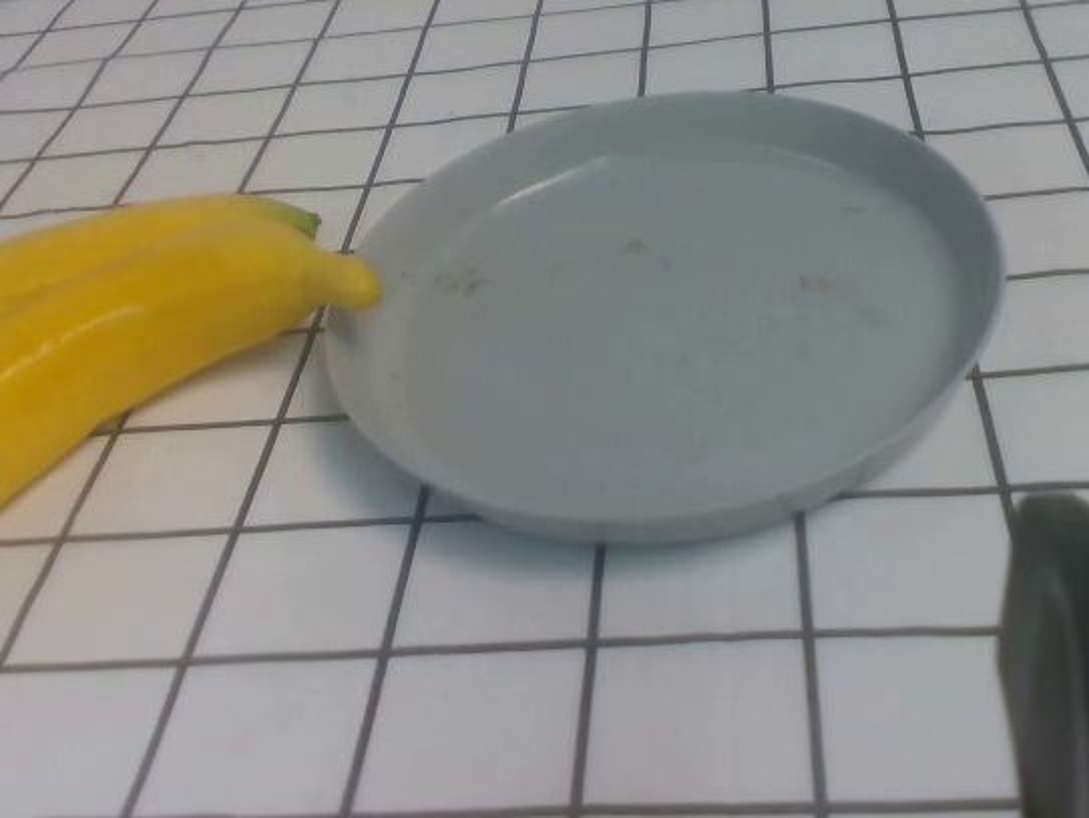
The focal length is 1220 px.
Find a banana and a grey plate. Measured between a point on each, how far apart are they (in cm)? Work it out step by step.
Banana: pixel (141, 326), depth: about 34.3 cm
Grey plate: pixel (664, 306), depth: about 35.9 cm
Gap across the image: about 14.6 cm
Depth gap = 35.9 - 34.3 = 1.6 cm
Total distance = sqrt(gap across the image^2 + depth gap^2) = sqrt(14.6^2 + 1.6^2) = 14.7 cm
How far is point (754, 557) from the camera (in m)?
0.29
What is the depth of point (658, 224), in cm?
39.0
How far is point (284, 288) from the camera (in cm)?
34.7
